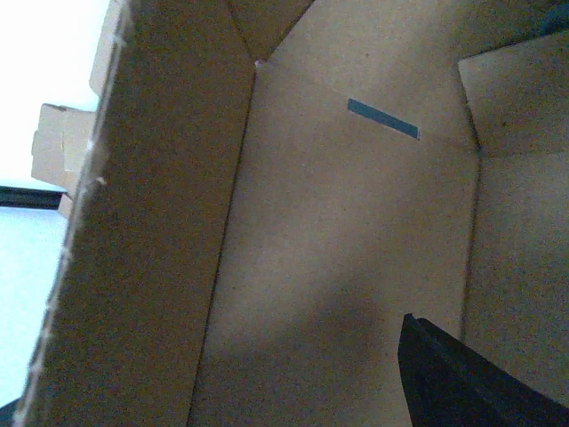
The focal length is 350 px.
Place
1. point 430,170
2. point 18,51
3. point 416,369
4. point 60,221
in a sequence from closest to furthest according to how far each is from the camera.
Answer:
point 416,369 → point 430,170 → point 18,51 → point 60,221

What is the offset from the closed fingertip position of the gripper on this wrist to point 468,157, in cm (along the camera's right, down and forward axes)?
(7.0, -5.5, 3.9)

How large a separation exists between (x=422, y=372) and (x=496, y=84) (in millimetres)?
96

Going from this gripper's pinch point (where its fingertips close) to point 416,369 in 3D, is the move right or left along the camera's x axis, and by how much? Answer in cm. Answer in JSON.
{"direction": "right", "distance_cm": 3.2}

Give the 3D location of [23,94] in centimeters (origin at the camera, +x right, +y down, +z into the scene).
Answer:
(-41.7, -19.3, 55.1)

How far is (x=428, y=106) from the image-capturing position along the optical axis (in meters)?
0.123

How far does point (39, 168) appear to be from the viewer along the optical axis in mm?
657

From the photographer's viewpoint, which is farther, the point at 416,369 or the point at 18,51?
the point at 18,51

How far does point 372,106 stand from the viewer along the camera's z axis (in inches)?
4.69

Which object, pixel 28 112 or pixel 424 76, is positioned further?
pixel 28 112

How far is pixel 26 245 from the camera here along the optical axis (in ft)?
2.132

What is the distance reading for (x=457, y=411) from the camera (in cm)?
6.6

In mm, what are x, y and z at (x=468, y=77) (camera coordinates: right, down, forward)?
(63, -48, 120)

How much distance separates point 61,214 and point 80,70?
316mm

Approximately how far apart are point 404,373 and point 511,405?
0.138 ft

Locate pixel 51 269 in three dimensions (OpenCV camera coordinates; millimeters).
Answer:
(-439, 101, 648)

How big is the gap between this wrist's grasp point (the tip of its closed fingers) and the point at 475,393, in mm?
48

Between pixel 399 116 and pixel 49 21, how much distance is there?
572 millimetres

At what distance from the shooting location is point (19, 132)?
1.960 feet

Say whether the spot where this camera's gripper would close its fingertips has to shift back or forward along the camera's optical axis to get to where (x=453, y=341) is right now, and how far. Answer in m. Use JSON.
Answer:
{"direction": "back", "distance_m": 0.021}

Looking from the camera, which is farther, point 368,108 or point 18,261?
point 18,261

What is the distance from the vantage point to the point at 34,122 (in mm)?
593

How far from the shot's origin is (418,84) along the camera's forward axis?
0.118 m

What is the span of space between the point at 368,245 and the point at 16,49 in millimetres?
614

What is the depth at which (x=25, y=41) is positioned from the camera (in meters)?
0.495

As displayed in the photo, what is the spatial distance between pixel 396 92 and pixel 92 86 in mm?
566

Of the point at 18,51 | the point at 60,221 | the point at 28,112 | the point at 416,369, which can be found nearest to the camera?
the point at 416,369
